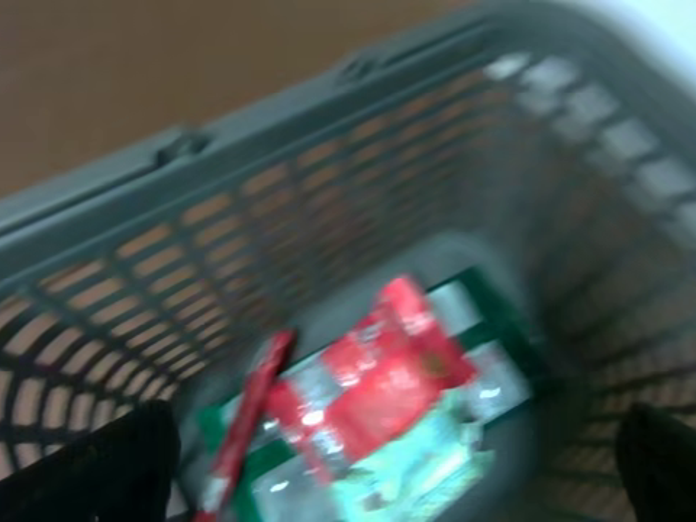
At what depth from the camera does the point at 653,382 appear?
34.0 centimetres

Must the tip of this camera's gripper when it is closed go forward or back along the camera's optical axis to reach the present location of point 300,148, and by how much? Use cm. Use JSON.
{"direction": "forward", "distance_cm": 17.1}

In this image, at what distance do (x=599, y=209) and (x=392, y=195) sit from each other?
154 millimetres

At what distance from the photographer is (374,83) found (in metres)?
0.256

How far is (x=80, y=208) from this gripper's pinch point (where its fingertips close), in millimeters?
194

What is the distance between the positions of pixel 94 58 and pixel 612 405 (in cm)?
57.0

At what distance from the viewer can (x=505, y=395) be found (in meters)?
0.414

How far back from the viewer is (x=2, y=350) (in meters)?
0.263

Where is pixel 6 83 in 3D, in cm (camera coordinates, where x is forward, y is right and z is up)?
(46.8, -31.6, 16.6)

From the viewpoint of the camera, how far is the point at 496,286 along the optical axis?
45.7cm

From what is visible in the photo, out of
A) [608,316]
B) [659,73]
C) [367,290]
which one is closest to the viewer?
[659,73]

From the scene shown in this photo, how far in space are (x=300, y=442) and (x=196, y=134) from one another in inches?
10.43

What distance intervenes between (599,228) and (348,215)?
188 mm

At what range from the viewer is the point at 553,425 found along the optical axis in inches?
15.91

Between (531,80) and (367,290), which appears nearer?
(531,80)

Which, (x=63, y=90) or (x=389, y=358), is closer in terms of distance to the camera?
(x=389, y=358)

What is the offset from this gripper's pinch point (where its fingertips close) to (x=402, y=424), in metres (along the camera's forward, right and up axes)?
(0.287, 0.037, -0.099)

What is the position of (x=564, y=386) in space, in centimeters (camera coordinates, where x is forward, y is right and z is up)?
(41.8, 20.1, -11.7)

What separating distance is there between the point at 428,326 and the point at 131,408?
249 mm

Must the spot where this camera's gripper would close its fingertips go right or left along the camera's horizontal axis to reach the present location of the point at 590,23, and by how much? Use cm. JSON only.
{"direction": "right", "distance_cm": 12.2}

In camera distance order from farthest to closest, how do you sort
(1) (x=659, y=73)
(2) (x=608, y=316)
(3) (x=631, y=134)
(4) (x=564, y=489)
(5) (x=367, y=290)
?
(5) (x=367, y=290) → (2) (x=608, y=316) → (4) (x=564, y=489) → (3) (x=631, y=134) → (1) (x=659, y=73)

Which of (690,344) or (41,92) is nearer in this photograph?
(690,344)

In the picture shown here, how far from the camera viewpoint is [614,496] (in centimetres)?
27.1

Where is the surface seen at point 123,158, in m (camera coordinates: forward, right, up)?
(0.230, -0.104, 0.048)

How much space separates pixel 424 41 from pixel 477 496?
1.144ft

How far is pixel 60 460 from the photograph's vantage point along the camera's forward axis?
0.074 m

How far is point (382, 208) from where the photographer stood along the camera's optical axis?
0.372m
